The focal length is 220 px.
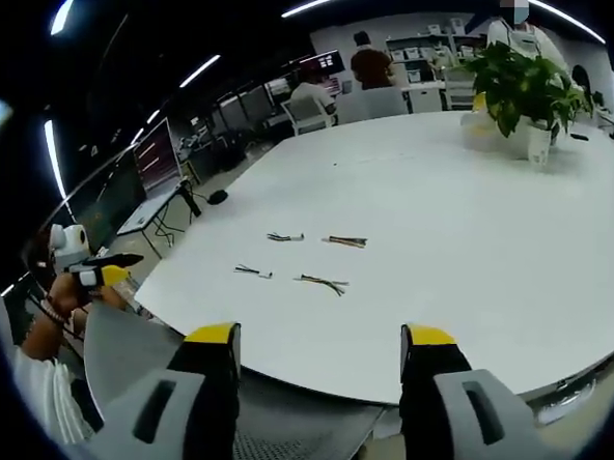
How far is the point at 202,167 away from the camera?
4688 millimetres

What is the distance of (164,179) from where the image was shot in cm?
72.6

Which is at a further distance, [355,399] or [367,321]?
[367,321]

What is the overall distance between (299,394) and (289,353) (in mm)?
56

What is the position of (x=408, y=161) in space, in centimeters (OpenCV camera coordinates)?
(27.4, -18.9, 53.3)

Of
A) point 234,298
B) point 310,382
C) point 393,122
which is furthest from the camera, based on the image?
point 393,122

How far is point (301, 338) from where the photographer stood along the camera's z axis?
262 mm

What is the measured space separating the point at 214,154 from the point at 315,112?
11.861ft

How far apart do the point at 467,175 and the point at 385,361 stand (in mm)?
433

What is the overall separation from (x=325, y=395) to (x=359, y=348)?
0.070m

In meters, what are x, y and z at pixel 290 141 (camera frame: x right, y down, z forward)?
(-0.096, -0.517, 1.208)

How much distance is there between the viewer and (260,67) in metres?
4.039

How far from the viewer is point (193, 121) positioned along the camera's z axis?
4.520 m

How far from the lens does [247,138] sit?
16.092ft

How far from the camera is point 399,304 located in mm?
248

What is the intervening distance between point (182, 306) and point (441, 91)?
10.452 feet

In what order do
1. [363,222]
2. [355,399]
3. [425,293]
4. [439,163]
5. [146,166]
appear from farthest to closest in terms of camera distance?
[146,166] → [439,163] → [363,222] → [425,293] → [355,399]

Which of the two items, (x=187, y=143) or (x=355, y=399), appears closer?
(x=355, y=399)

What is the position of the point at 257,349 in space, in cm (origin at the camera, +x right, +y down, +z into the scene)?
(-6.9, 16.5, 26.6)

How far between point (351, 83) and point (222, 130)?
3.186 m

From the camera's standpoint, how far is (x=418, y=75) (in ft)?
11.624

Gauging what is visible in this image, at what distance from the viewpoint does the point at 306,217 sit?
48.8 centimetres
